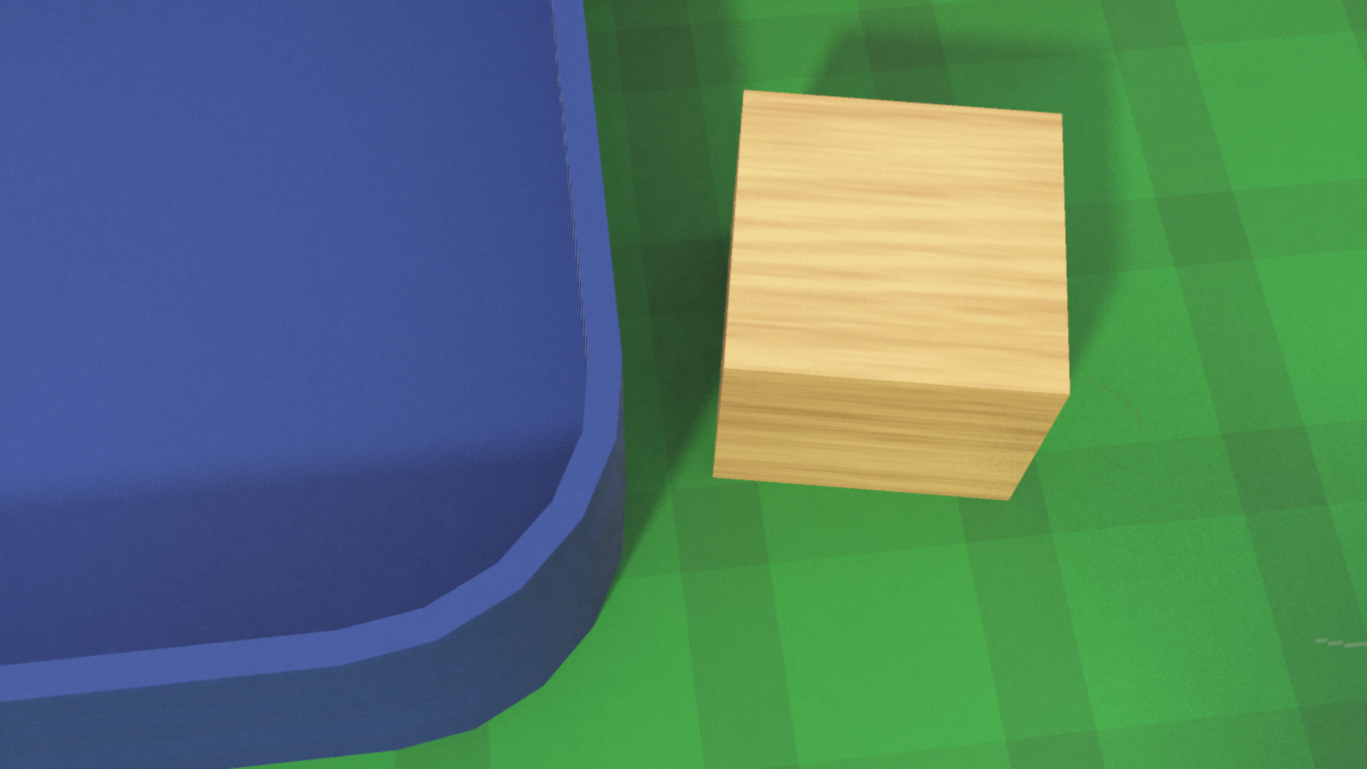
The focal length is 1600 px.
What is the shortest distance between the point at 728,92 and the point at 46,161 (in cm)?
11.8

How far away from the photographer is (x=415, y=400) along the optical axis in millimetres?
255

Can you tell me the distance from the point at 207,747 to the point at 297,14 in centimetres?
13.4

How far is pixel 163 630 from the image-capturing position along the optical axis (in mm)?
238

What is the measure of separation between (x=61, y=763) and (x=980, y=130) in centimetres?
15.7

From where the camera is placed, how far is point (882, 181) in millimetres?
230

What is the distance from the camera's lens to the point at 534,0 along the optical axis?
0.289 m

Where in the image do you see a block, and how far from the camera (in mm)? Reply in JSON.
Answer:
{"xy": [892, 296], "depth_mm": 222}

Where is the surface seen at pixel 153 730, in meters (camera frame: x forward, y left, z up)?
(0.208, 0.069, -0.045)

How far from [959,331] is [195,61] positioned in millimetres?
147

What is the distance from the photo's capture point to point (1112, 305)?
26.8 centimetres

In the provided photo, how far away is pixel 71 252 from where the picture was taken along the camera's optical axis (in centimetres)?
26.5

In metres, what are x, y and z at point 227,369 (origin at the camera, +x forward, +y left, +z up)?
(0.257, 0.073, 0.002)

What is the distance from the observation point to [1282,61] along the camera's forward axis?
0.290 meters

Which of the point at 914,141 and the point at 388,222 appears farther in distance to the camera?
the point at 388,222

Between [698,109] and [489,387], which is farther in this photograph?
[698,109]

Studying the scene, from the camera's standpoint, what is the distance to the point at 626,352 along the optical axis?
0.263 meters

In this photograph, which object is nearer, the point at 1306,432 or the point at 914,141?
the point at 914,141
